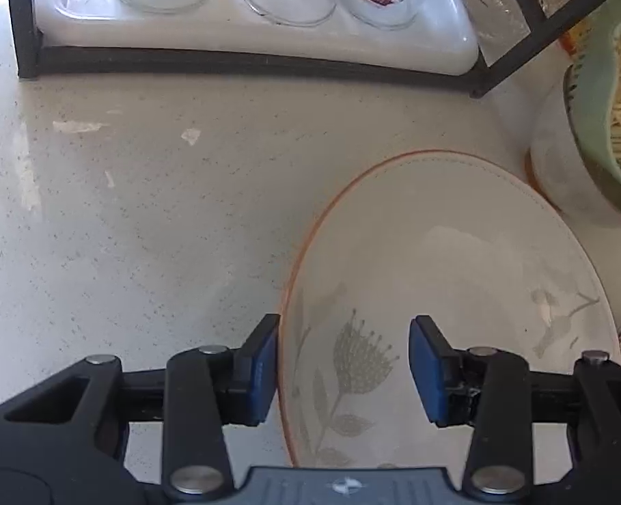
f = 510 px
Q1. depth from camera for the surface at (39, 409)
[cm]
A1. In camera coordinates, the surface at (39, 409) has a depth of 7.9 cm.

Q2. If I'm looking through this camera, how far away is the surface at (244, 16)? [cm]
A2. The distance between the lens and the surface at (244, 16) is 26.2 cm.

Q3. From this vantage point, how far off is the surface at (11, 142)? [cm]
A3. From where the picture was taken, the surface at (11, 142) is about 20.2 cm away.

